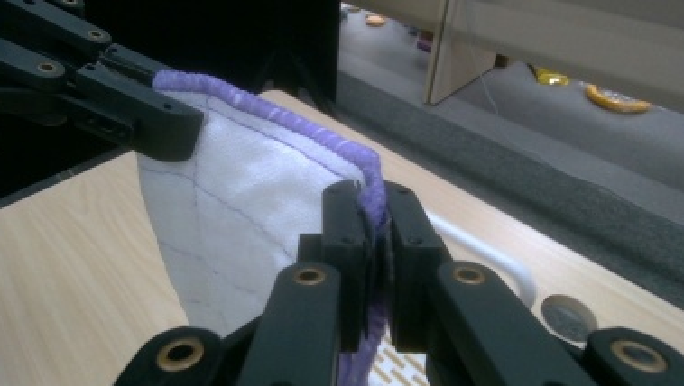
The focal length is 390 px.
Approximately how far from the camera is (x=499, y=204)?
4.538 feet

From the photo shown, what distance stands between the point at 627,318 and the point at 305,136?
0.42m

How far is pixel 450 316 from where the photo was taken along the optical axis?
6.3 centimetres

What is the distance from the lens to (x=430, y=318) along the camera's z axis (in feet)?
0.24

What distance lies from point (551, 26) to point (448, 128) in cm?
52.6

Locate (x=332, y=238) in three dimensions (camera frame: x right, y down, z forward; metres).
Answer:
(-0.002, 0.009, 0.076)

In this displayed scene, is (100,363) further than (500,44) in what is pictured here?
No

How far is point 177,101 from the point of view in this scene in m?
0.13

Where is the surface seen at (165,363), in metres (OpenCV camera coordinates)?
(-0.023, 0.022, 0.051)

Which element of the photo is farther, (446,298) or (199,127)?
(199,127)

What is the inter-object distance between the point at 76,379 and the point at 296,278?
0.37 metres

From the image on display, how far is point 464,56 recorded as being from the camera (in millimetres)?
1801

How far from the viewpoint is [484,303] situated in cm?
6.2

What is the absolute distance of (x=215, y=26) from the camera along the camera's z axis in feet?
4.15

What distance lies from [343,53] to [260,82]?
83.0 cm

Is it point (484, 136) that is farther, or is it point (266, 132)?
point (484, 136)

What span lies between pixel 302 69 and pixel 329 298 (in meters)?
1.57

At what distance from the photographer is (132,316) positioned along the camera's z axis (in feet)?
1.21

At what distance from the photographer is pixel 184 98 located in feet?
0.45

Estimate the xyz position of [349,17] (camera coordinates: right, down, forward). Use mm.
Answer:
(46, -1186, 2617)

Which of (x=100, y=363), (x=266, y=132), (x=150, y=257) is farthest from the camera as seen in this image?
(x=150, y=257)

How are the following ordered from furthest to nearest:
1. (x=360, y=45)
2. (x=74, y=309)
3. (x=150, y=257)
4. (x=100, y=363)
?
(x=360, y=45) → (x=150, y=257) → (x=74, y=309) → (x=100, y=363)

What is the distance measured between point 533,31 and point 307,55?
0.82 m
